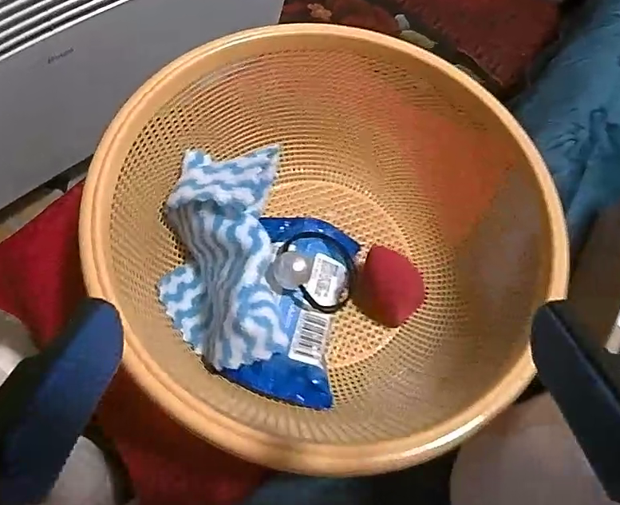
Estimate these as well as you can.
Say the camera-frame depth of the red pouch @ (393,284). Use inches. 12.4
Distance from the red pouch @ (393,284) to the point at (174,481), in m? 0.194
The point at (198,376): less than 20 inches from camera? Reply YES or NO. YES
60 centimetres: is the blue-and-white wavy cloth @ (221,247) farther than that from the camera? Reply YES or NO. NO
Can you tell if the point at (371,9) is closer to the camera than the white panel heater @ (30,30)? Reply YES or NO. NO
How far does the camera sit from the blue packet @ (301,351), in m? 0.280
